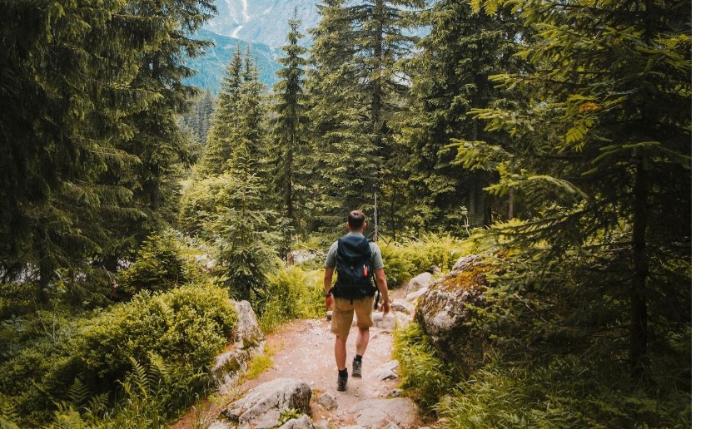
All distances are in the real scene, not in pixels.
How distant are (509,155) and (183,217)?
30.9m

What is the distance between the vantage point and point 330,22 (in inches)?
752

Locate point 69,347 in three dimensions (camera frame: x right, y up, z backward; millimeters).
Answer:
(-5097, -2409, -6777)

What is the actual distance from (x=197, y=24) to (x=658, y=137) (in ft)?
51.9

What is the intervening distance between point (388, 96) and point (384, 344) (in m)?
14.2

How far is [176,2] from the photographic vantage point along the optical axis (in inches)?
555

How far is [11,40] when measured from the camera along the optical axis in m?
4.84

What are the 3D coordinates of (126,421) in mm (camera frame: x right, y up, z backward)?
(-2821, -2611, -4715)

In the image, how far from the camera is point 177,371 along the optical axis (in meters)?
5.55

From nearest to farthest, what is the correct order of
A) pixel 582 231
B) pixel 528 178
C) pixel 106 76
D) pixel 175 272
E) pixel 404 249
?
pixel 528 178
pixel 582 231
pixel 106 76
pixel 175 272
pixel 404 249

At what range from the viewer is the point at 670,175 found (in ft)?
10.5

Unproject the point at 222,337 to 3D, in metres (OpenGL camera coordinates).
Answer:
(-2.19, -2.11, -6.39)

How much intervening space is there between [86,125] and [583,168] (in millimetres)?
7645

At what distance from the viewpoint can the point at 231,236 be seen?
9.06m

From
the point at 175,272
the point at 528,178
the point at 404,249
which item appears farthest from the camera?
the point at 404,249

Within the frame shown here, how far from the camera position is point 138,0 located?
1194cm

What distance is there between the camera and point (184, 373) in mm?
5578

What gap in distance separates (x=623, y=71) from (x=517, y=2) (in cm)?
115

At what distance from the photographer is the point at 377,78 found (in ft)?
58.2

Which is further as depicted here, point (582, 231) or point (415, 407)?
point (415, 407)

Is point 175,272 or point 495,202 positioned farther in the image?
point 495,202

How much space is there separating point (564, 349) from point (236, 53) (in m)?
37.4

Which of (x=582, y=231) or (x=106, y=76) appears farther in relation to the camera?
(x=106, y=76)
